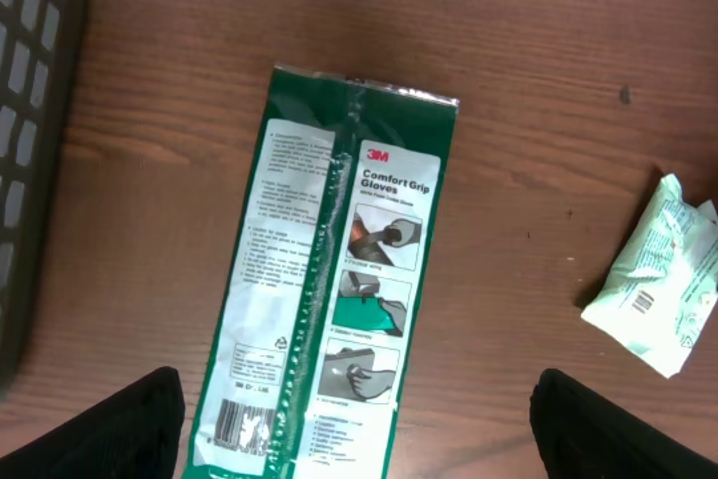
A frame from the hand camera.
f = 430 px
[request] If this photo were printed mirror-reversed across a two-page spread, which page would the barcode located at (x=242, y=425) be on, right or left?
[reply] right
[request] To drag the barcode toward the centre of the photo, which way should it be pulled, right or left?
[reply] right
